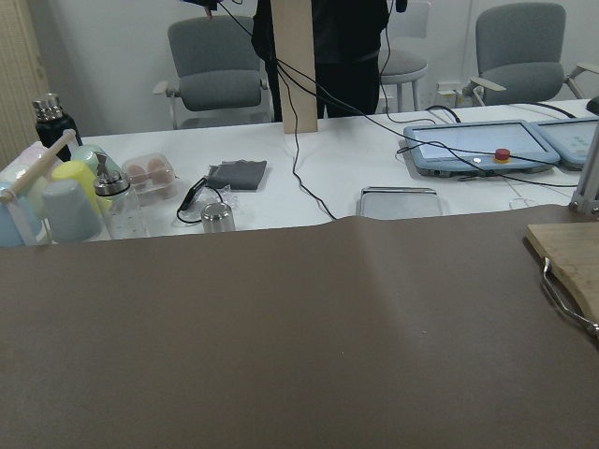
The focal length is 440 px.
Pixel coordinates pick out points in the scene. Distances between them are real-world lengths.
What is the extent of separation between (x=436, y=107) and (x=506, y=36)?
0.943m

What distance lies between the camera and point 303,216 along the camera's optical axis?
33.12 inches

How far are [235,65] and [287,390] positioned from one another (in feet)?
6.599

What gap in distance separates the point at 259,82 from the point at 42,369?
1.910m

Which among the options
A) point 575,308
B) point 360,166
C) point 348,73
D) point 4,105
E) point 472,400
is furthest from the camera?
point 4,105

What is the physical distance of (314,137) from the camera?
3.765 feet

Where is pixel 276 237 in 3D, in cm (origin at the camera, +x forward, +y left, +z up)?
(61.4, 3.3, -1.4)

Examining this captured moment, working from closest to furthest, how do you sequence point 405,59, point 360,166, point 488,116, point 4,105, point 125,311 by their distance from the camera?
point 125,311, point 360,166, point 488,116, point 405,59, point 4,105

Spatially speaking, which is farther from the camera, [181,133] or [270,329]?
[181,133]

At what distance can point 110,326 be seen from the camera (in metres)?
0.492

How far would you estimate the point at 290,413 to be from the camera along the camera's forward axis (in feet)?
1.280

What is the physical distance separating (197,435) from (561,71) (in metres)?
2.203

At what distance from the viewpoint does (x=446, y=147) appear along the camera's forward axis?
0.973m

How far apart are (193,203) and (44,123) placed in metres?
0.314

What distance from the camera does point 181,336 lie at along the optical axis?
1.559 ft

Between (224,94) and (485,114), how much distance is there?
1363 millimetres

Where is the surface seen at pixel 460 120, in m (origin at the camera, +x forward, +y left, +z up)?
(1.154, -0.427, 0.284)

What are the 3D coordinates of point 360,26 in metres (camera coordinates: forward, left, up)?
(1.305, -0.182, 0.602)

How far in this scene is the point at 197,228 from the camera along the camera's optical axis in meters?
0.826

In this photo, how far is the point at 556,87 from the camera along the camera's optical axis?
1.979 m

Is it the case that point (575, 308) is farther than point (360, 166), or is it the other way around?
point (360, 166)

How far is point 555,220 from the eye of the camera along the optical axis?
597 millimetres

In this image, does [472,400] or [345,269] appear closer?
[472,400]
